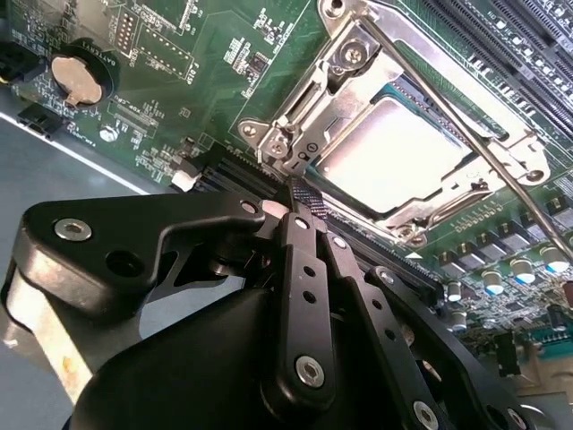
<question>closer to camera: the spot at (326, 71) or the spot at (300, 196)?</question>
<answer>The spot at (326, 71) is closest.</answer>
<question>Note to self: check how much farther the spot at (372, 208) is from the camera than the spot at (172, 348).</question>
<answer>Approximately 8.9 centimetres.</answer>
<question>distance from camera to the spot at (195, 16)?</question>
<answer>11.5 centimetres or so.</answer>
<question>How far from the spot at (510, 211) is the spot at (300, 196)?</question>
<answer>That's roughly 8.6 centimetres.</answer>
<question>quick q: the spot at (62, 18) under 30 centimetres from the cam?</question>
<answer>yes</answer>
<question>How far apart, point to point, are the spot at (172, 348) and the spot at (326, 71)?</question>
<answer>That's roughly 9.3 centimetres.</answer>
